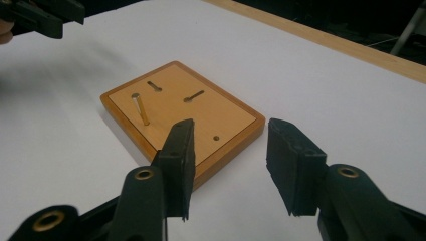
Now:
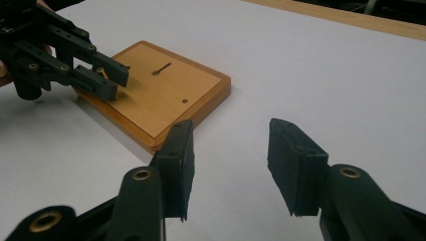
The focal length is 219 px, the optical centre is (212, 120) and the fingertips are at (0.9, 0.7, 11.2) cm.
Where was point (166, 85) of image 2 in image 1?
[197, 116]
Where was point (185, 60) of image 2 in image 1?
[219, 90]
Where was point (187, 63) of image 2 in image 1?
[221, 94]
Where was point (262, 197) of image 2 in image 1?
out of view
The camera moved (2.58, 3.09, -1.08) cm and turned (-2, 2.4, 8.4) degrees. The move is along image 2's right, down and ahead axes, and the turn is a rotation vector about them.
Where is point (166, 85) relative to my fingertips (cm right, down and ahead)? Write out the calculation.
Same point in image 1: (197, 116)
Lens distortion: small
Corrected for the turn = (197, 116) rotated by (2, -2.4, -8.4) degrees = (187, 111)
Parallax in y = 111 - 85 = 26 px
Pixels from centre = 111 - 120 = -9 px
Depth = (focal length * move down - pixels from centre * move ahead) / parallax = (219 * 3.09 - (-9) * (-1.08)) / 26 = (676.71 - 9.72) / 26 = 666.99 / 26 = 25.7 cm
Right of the camera = (x - centre x) * depth / focal length = (166 - 212) * 25.7 / 219 = -5.4 cm
Down from the camera = (y - centre y) * depth / focal length = (85 - 120) * 25.7 / 219 = -4.1 cm
From the fingertips = (right, down, depth) - fingertips = (-5.4, -4.1, 25.7) - (0.9, 0.7, 11.2) = (-6.3, -4.8, 14.5) cm
Would closing now pinch that exact spot? no
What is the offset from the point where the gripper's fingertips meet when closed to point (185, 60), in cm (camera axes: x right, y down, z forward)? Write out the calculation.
Same point in image 1: (219, 90)
Lens distortion: small
Corrected for the turn = (219, 90) rotated by (2, -2.4, -8.4) degrees = (205, 82)
Parallax in y = 82 - 60 = 22 px
Pixels from centre = 82 - 120 = -38 px
Depth = (focal length * move down - pixels from centre * move ahead) / parallax = (219 * 3.09 - (-38) * (-1.08)) / 22 = (676.71 - 41.04) / 22 = 635.67 / 22 = 28.9 cm
Right of the camera = (x - centre x) * depth / focal length = (185 - 212) * 28.9 / 219 = -3.6 cm
Down from the camera = (y - centre y) * depth / focal length = (60 - 120) * 28.9 / 219 = -7.9 cm
From the fingertips = (right, down, depth) - fingertips = (-3.6, -7.9, 28.9) - (0.9, 0.7, 11.2) = (-4.5, -8.6, 17.7) cm
Would closing now pinch that exact spot? no
